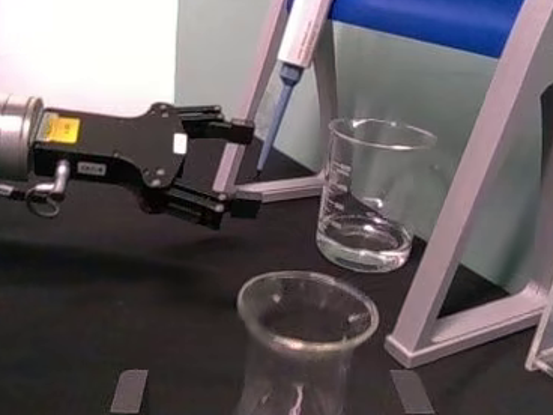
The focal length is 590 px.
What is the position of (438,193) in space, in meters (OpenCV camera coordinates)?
(0.155, -0.014, 0.579)

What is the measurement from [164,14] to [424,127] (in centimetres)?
62.8

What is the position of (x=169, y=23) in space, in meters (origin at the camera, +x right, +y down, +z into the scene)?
(-0.193, -0.330, 1.046)

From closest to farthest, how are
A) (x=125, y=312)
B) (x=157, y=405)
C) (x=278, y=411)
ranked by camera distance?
1. (x=278, y=411)
2. (x=157, y=405)
3. (x=125, y=312)

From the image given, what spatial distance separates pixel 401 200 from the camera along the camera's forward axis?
0.509 meters

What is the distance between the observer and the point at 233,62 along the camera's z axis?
896 millimetres

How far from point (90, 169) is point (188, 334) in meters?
0.130

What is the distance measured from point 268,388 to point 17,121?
0.827 ft

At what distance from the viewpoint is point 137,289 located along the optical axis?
448 millimetres

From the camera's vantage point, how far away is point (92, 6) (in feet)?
3.196

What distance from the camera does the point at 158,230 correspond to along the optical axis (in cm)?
54.5

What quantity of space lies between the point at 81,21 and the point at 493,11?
781mm

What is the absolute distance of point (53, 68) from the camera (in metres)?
0.989

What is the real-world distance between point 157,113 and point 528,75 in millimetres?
235

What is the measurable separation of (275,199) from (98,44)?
0.547 m

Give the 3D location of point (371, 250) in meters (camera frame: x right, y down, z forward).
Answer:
(0.082, 0.037, 0.518)

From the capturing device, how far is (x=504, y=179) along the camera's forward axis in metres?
0.511

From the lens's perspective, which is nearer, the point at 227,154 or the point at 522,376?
the point at 522,376

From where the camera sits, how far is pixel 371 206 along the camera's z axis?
0.503 metres

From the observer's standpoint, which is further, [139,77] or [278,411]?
[139,77]

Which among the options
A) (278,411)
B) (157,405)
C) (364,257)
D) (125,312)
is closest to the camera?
(278,411)

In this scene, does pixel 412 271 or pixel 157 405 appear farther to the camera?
pixel 412 271

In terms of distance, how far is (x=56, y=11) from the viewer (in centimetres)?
95.2
